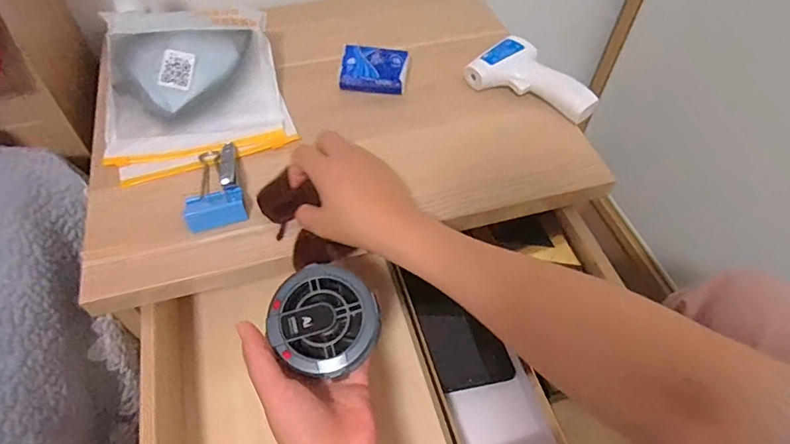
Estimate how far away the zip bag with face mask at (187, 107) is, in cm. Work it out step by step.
Edges: (104, 132), (297, 132)
True span: about 20.3 cm
Span in pixels = 297 - 104 = 193 px
Focal length: about 500 px
Distance = focal length * true span / span in pixels = 500 * 20.3 / 193 = 52.6 cm
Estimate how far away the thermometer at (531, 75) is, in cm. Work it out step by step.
Edges: (471, 61), (597, 104)
True span: about 15.1 cm
Span in pixels = sqrt((597 - 471)^2 + (104 - 61)^2) = 133 px
Distance = focal length * true span / span in pixels = 500 * 15.1 / 133 = 56.8 cm
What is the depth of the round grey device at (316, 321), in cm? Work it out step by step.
Edges: (322, 263), (323, 380)
True span: about 8.8 cm
Span in pixels = sqrt((323 - 322)^2 + (380 - 263)^2) = 117 px
Distance = focal length * true span / span in pixels = 500 * 8.8 / 117 = 37.6 cm
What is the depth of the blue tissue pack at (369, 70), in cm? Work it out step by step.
Edges: (340, 66), (407, 73)
True span: about 7.8 cm
Span in pixels = sqrt((407 - 340)^2 + (73 - 66)^2) = 67 px
Distance = focal length * true span / span in pixels = 500 * 7.8 / 67 = 58.2 cm
